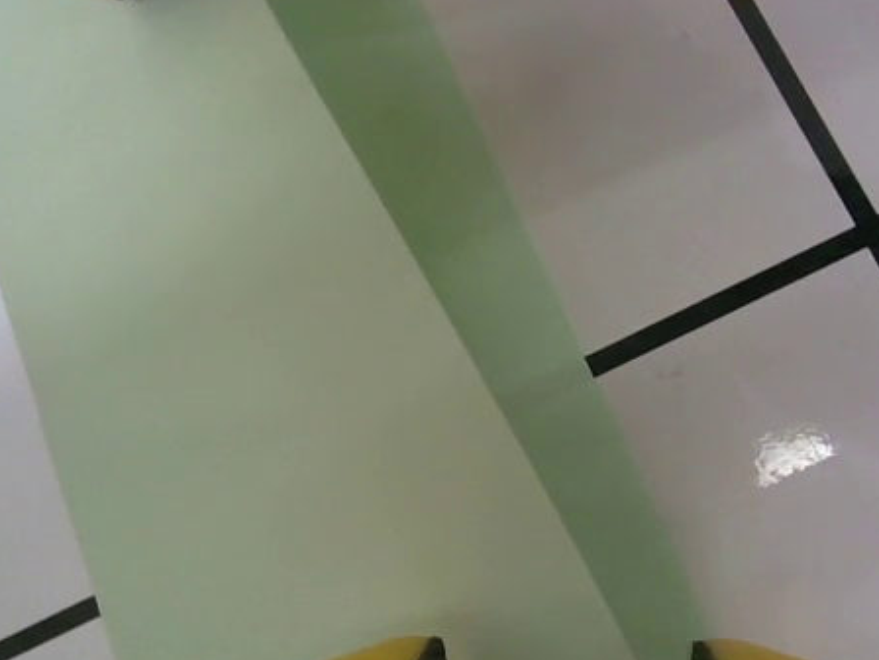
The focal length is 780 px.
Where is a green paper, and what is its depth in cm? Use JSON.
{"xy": [297, 480], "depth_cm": 13.2}
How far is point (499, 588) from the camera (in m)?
0.125
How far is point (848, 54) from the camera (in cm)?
13.1
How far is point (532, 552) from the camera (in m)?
0.126
